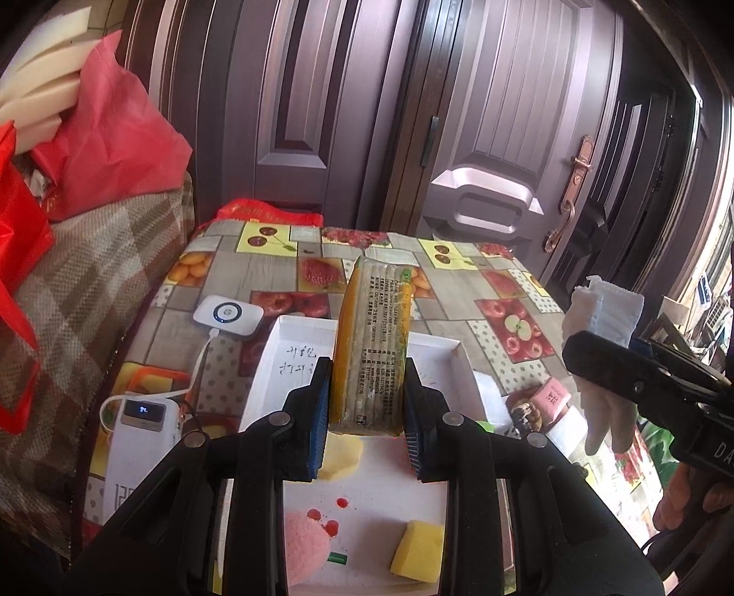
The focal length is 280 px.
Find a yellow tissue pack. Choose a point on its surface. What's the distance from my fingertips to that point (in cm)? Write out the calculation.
Where the fingertips would meet: at (362, 373), depth ≈ 13.1 cm
Yellow tissue pack: at (365, 400), depth ≈ 9.8 cm
Forward = object depth − fingertip depth = 9.8 − 13.1 = -3.3 cm
Right of the fingertips ≈ 0.1 cm
Down from the fingertips ≈ 0.2 cm
Distance = √(forward² + right² + down²) = √((-3.3)² + 0.1² + 0.2²) = 3.3 cm
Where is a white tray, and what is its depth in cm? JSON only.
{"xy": [383, 493], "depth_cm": 23.1}
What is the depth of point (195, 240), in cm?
49.4
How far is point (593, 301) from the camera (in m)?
0.094
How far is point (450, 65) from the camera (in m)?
0.497
